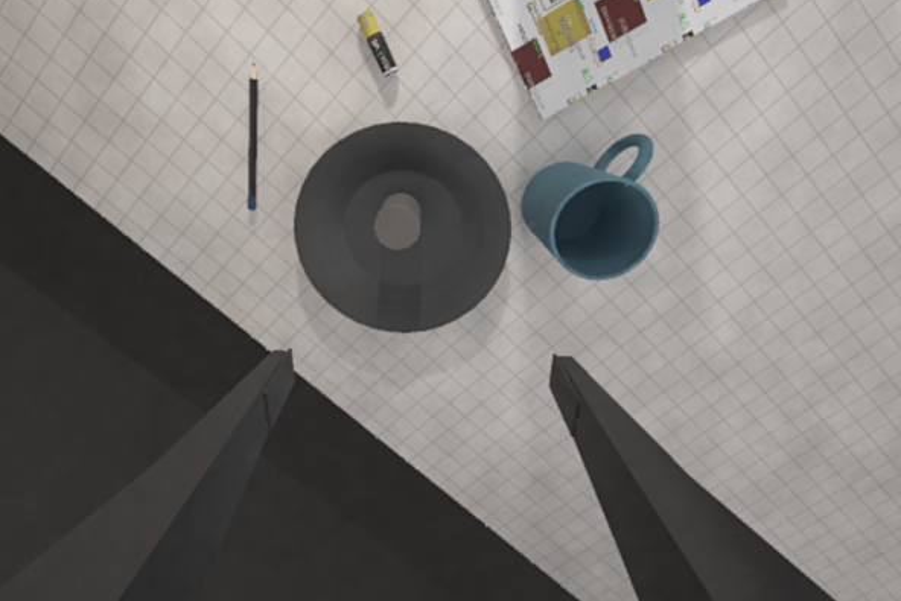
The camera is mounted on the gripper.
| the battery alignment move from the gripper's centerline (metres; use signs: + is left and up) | 0.039, 0.146 |
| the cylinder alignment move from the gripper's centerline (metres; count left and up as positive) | 0.021, 0.007 |
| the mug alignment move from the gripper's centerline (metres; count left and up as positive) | -0.162, 0.000 |
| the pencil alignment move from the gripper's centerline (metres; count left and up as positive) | 0.155, 0.069 |
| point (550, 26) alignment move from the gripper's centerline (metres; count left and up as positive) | -0.103, 0.159 |
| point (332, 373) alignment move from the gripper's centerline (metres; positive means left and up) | 0.099, -0.180 |
